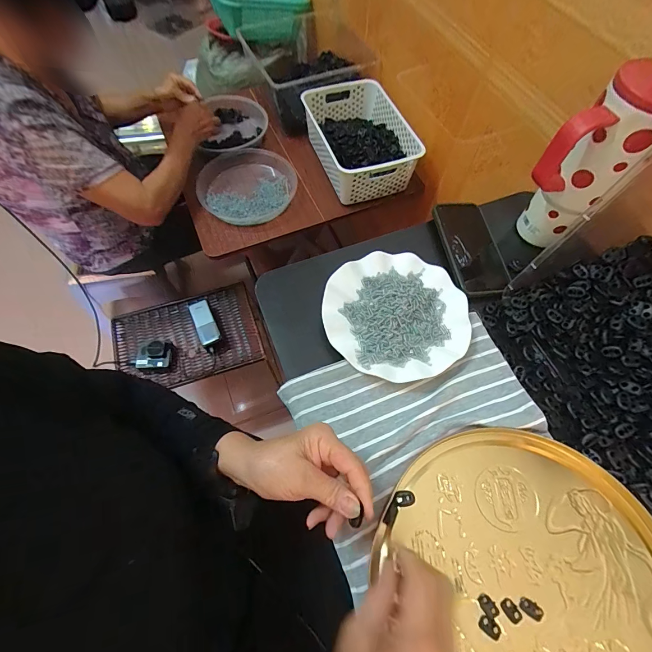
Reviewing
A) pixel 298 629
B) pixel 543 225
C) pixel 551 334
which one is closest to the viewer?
pixel 298 629

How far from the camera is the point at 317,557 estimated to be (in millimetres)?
397

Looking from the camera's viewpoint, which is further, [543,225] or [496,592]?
[543,225]

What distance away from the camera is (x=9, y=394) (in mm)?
324

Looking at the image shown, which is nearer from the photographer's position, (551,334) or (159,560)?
(159,560)

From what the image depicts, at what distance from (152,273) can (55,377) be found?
758 mm

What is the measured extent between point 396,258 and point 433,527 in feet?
1.079

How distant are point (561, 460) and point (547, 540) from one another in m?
0.081

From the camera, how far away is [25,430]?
0.339m

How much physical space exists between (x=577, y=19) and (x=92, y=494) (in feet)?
2.712

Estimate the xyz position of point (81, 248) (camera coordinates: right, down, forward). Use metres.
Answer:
(-0.626, -0.198, 0.866)

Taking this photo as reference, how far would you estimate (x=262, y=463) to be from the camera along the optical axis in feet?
0.972

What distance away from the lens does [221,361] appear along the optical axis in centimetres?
88.6

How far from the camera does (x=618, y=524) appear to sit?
34.6cm

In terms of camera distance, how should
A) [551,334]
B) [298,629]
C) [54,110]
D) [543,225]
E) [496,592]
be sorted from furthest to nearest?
1. [54,110]
2. [543,225]
3. [551,334]
4. [298,629]
5. [496,592]

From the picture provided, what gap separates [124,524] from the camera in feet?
1.236

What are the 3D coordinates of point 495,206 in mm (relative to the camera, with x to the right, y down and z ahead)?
(283, -199, 565)

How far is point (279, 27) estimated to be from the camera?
110.5 cm

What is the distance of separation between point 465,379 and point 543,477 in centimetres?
12.8

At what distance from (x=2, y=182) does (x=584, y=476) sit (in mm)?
1088

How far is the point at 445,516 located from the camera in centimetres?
35.1

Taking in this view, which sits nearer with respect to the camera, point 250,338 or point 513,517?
point 513,517

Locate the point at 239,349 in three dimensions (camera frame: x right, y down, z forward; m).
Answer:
(-0.230, 0.064, 0.902)
